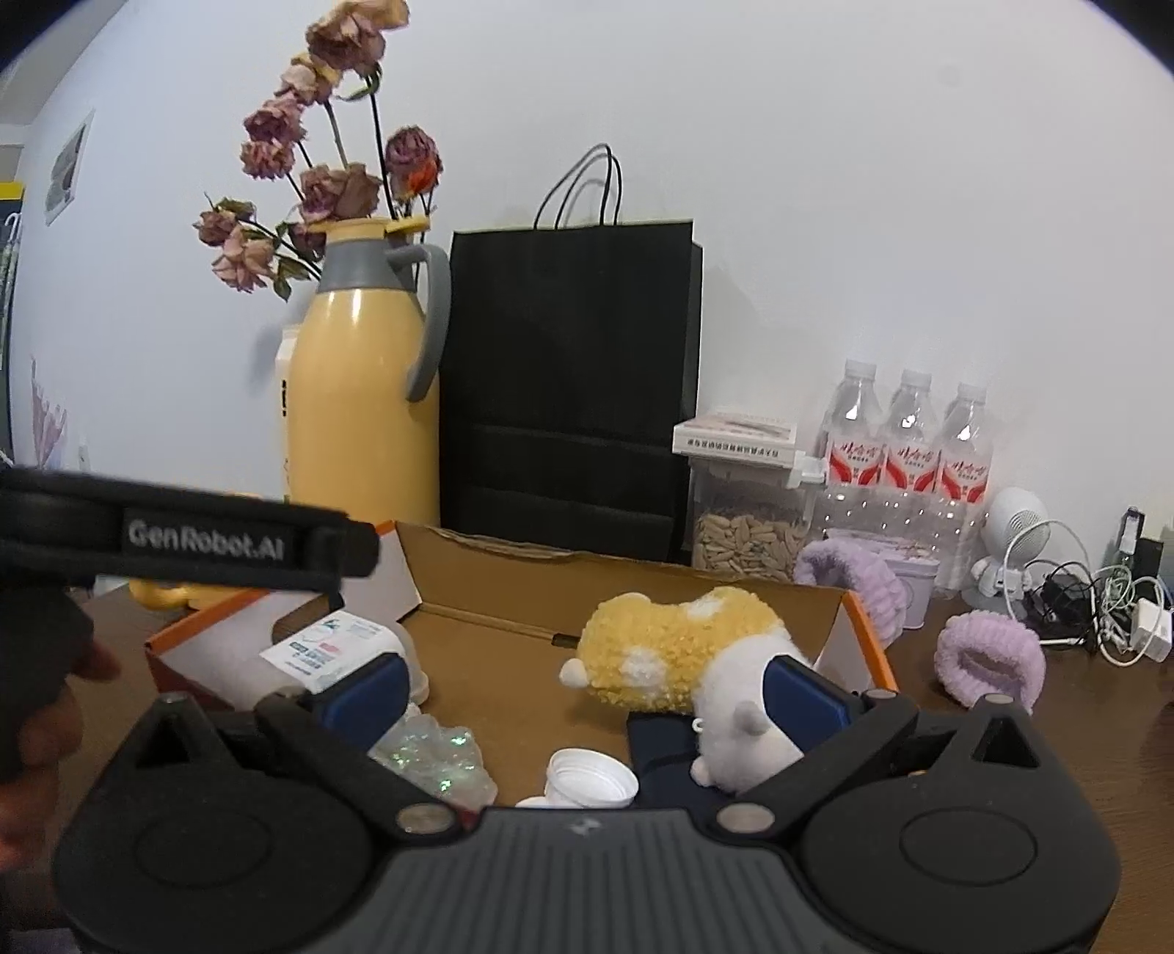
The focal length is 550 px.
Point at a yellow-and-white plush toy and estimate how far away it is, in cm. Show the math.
Location: (642, 657)
Opposite edges: (667, 605), (674, 711)
Apparent span = √((674 − 667)² + (711 − 605)²) = 106 px
Actual span ≈ 5.0 cm
Distance from the camera = focal length × actual span ÷ apparent span = 550 × 5.0 ÷ 106 = 25.9 cm
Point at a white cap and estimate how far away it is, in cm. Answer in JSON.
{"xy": [580, 776], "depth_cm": 20.7}
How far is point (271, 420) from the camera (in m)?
0.742
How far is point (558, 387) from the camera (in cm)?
48.4
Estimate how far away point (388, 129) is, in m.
0.559
